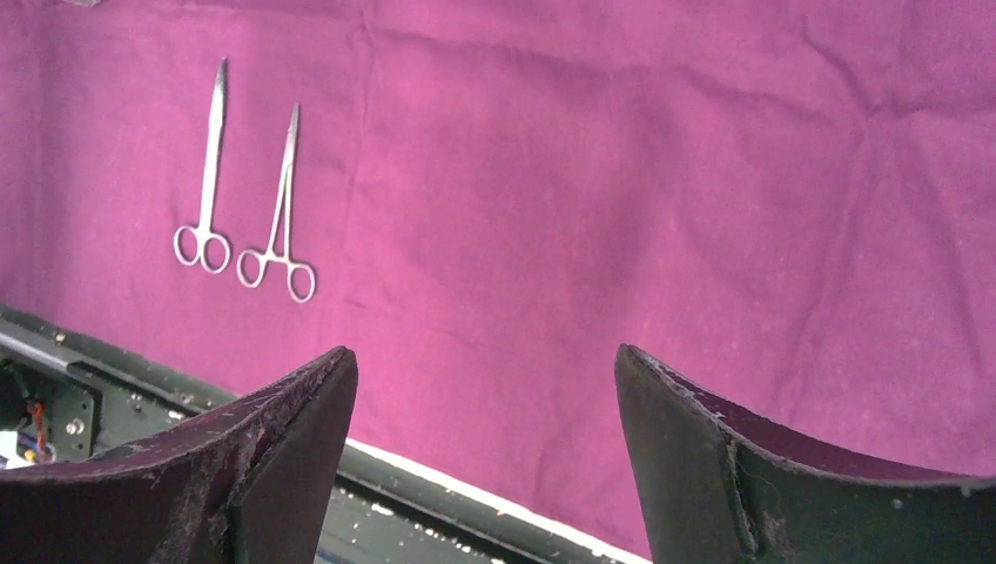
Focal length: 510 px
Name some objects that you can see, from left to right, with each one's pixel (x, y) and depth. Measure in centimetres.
1. metal hemostat forceps: [203, 233], 39.6 cm
2. metal hemostat forceps: [284, 194], 37.0 cm
3. magenta cloth: [791, 207], 27.5 cm

